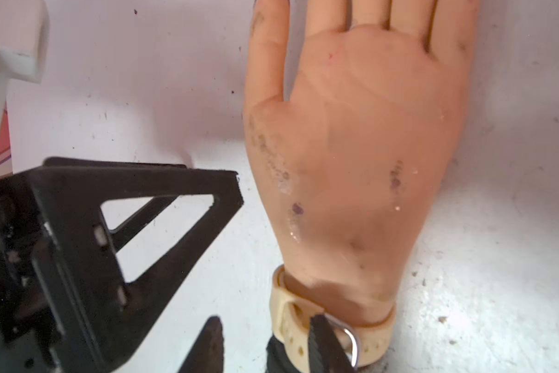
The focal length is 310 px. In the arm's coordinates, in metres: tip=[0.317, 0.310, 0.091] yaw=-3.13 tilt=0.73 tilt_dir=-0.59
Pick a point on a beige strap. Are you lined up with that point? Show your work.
Beige strap: at (293, 311)
Where the gripper would land if it went straight down: (328, 288)
Gap right in the picture ~ -0.012 m
Gap up in the picture ~ -0.010 m
Picture right, in the arm's axes = (cos(yaw), sin(yaw)) = (cos(-3.13), sin(-3.13)) = (-1.000, -0.012)
Picture up, in the arm's axes = (-sin(yaw), cos(yaw)) = (0.012, -1.000)
Move = gap right * picture right + gap up * picture up = -0.012 * (-1.000, -0.012) + (-0.010) * (0.012, -1.000) = (0.012, 0.010) m
Goal = tip + move = (0.317, 0.310) + (0.012, 0.010) = (0.329, 0.320) m
Length of the move = sqrt(0.012**2 + 0.010**2) = 0.016 m
Lined up (within 0.02 m)? 0.016 < 0.02, so yes
